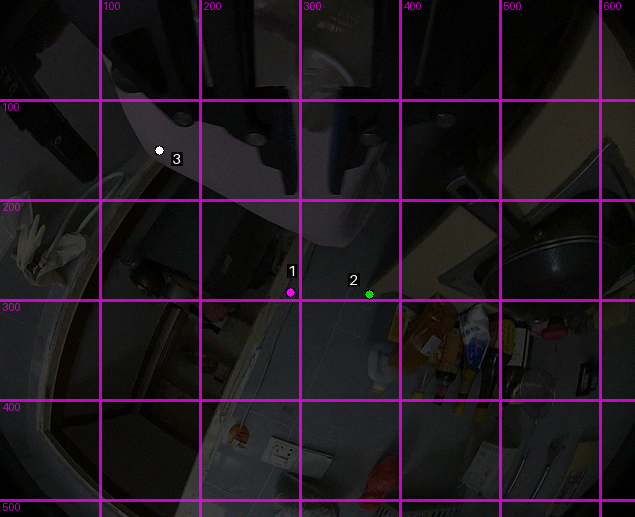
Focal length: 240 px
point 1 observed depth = 65.8 centimetres.
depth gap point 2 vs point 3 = 25.4 centimetres.
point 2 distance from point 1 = 22.0 centimetres.
